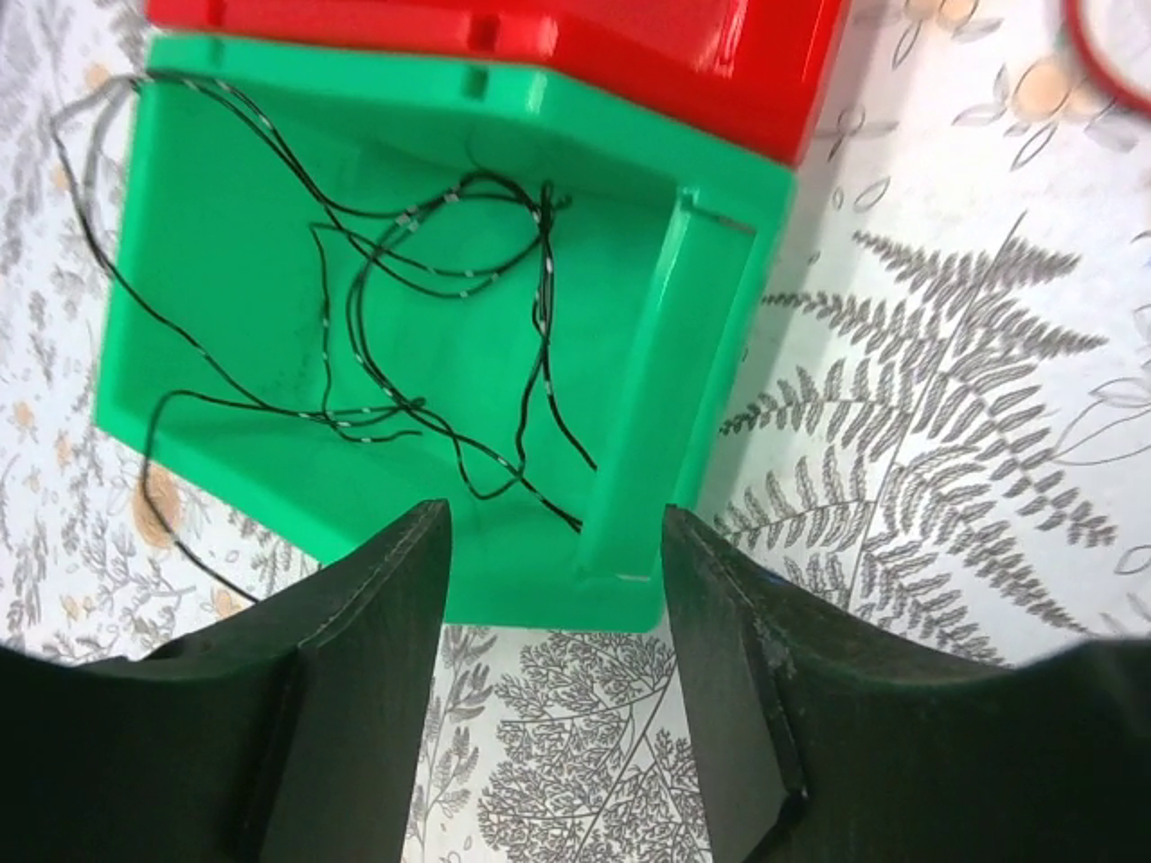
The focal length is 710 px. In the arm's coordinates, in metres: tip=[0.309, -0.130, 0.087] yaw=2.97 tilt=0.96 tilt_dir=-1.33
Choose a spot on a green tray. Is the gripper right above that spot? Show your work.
Green tray: at (693, 216)
Spot straight below the gripper: (598, 512)
Offset right in the picture ≈ 0.022 m
Offset up in the picture ≈ 0.067 m
Picture right, in the arm's axes = (cos(yaw), sin(yaw)) = (cos(2.97), sin(2.97)) = (-0.985, 0.171)
Picture up, in the arm's axes = (-sin(yaw), cos(yaw)) = (-0.171, -0.985)
Move = offset right × picture right + offset up × picture up = 0.022 × (-0.985, 0.171) + 0.067 × (-0.171, -0.985) = (-0.033, -0.062) m
Target = tip + move = (0.309, -0.130) + (-0.033, -0.062) = (0.276, -0.192) m
Length of the move = √((-0.033)² + (-0.062)²) = 0.070 m
Lined up (within 0.02 m)? 0.070 ≥ 0.02, so no
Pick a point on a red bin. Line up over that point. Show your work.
Red bin: at (732, 67)
Spot straight below the gripper: (598, 512)
Offset right in the picture ≈ 0.031 m
Offset up in the picture ≈ 0.097 m
Picture right, in the arm's axes = (cos(yaw), sin(yaw)) = (cos(2.97), sin(2.97)) = (-0.985, 0.171)
Picture up, in the arm's axes = (-sin(yaw), cos(yaw)) = (-0.171, -0.985)
Move = offset right × picture right + offset up × picture up = 0.031 × (-0.985, 0.171) + 0.097 × (-0.171, -0.985) = (-0.047, -0.090) m
Target = tip + move = (0.309, -0.130) + (-0.047, -0.090) = (0.262, -0.220) m
Length of the move = √((-0.047)² + (-0.090)²) = 0.102 m
Lined up to begin with (within 0.02 m)? 0.102 ≥ 0.02, so no
